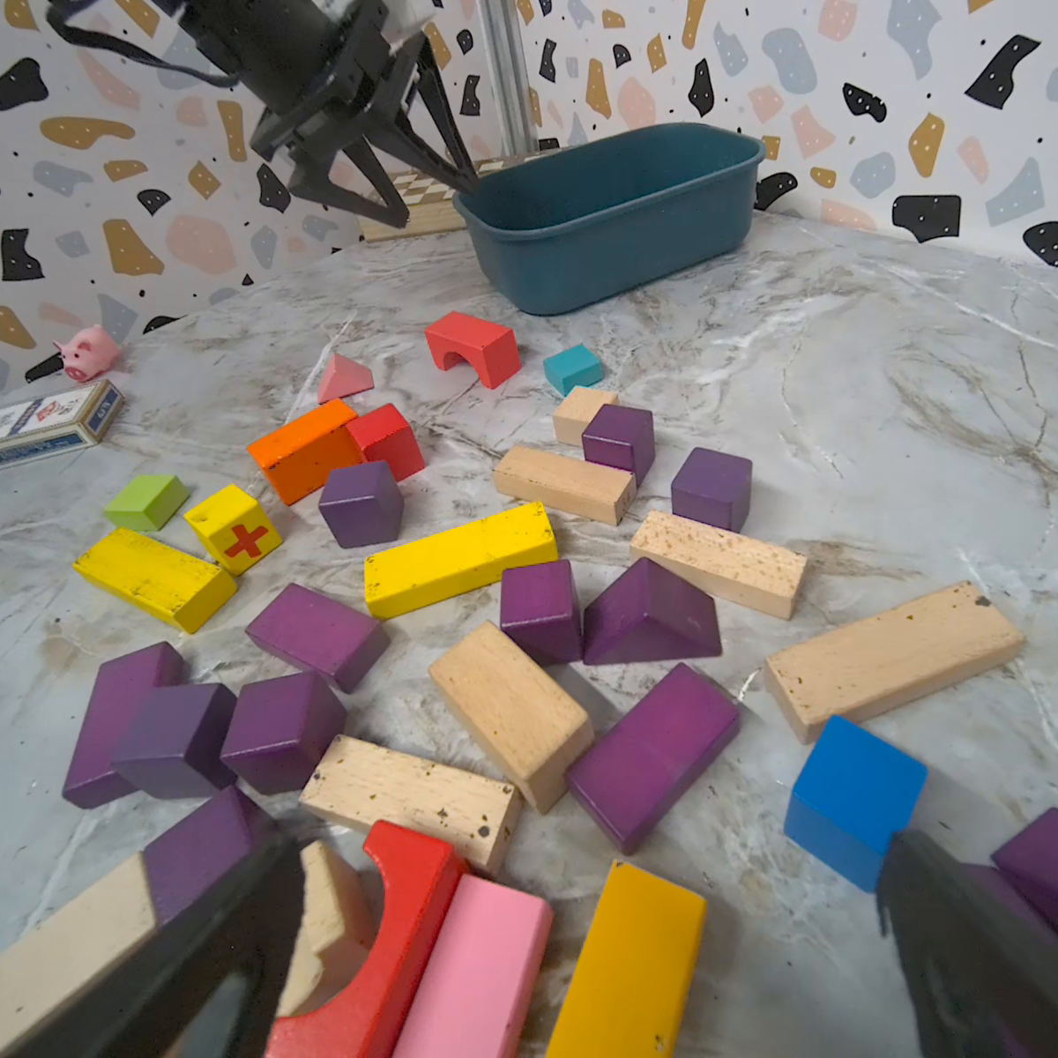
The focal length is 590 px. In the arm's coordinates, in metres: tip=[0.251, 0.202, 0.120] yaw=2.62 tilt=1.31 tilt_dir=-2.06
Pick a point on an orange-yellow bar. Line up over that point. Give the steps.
Orange-yellow bar: at (630, 960)
Where the gripper would land: (641, 1010)
Gap right in the picture ≈ -0.002 m
Gap up in the picture ≈ 0.010 m
Picture right, in the arm's axes = (cos(yaw), sin(yaw)) = (cos(2.62), sin(2.62)) = (-0.867, 0.498)
Picture up, in the arm's axes = (-sin(yaw), cos(yaw)) = (-0.498, -0.867)
Move = gap right × picture right + gap up × picture up = -0.002 × (-0.867, 0.498) + 0.010 × (-0.498, -0.867) = (-0.003, -0.010) m
New position = tip + move = (0.251, 0.202) + (-0.003, -0.010) = (0.248, 0.192) m
Distance to move = √((-0.003)² + (-0.010)²) = 0.010 m
Lined up already (within 0.02 m)? 0.010 < 0.02, so yes
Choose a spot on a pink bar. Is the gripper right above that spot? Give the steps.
Pink bar: at (484, 960)
Where the gripper would land: (641, 1010)
Gap right in the picture ≈ -0.043 m
Gap up in the picture ≈ 0.011 m
Picture right, in the arm's axes = (cos(yaw), sin(yaw)) = (cos(2.62), sin(2.62)) = (-0.867, 0.498)
Picture up, in the arm's axes = (-sin(yaw), cos(yaw)) = (-0.498, -0.867)
Move = gap right × picture right + gap up × picture up = -0.043 × (-0.867, 0.498) + 0.011 × (-0.498, -0.867) = (0.032, -0.031) m
New position = tip + move = (0.251, 0.202) + (0.032, -0.031) = (0.283, 0.171) m
Distance to move = √(0.032² + (-0.031)²) = 0.045 m
Lined up (within 0.02 m)? 0.045 ≥ 0.02, so no
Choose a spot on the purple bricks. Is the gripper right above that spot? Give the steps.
Purple bricks: at (320, 632)
Where the gripper would land: (641, 1010)
Gap right in the picture ≈ -0.135 m
Gap up in the picture ≈ 0.127 m
Picture right, in the arm's axes = (cos(yaw), sin(yaw)) = (cos(2.62), sin(2.62)) = (-0.867, 0.498)
Picture up, in the arm's axes = (-sin(yaw), cos(yaw)) = (-0.498, -0.867)
Move = gap right × picture right + gap up × picture up = -0.135 × (-0.867, 0.498) + 0.127 × (-0.498, -0.867) = (0.054, -0.177) m
New position = tip + move = (0.251, 0.202) + (0.054, -0.177) = (0.305, 0.025) m
Distance to move = √(0.054² + (-0.177)²) = 0.185 m
Lined up (within 0.02 m)? 0.185 ≥ 0.02, so no
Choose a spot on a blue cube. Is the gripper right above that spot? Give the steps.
Blue cube: at (855, 796)
Where the gripper would land: (641, 1010)
Gap right in the picture ≈ 0.065 m
Gap up in the picture ≈ 0.043 m
Picture right, in the arm's axes = (cos(yaw), sin(yaw)) = (cos(2.62), sin(2.62)) = (-0.867, 0.498)
Picture up, in the arm's axes = (-sin(yaw), cos(yaw)) = (-0.498, -0.867)
Move = gap right × picture right + gap up × picture up = 0.065 × (-0.867, 0.498) + 0.043 × (-0.498, -0.867) = (-0.078, -0.005) m
New position = tip + move = (0.251, 0.202) + (-0.078, -0.005) = (0.173, 0.197) m
Distance to move = √((-0.078)² + (-0.005)²) = 0.078 m
Lined up (within 0.02 m)? 0.078 ≥ 0.02, so no
